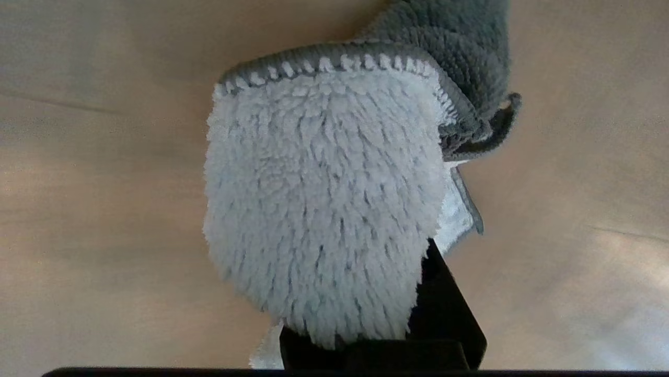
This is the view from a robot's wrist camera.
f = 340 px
If you stretched a string from the spot at pixel (82,343) straight to the spot at pixel (645,147), how long would it be?
A) 16 cm
B) 8 cm
C) 33 cm
D) 4 cm
C) 33 cm
Guess how far the spot at pixel (469,237) is from the lens.
A) 62 cm
B) 20 cm
C) 11 cm
D) 35 cm
B) 20 cm
Estimate the camera's range to the spot at pixel (125,79).
A) 6 cm
B) 3 cm
C) 11 cm
D) 22 cm
C) 11 cm
Is the spot at pixel (634,122) nearer to the point the photo was taken from than the spot at pixel (59,222)?
A) No
B) Yes
A) No
The spot at pixel (82,343) is how far from the camera?
A) 4 cm
B) 17 cm
C) 2 cm
D) 8 cm
B) 17 cm
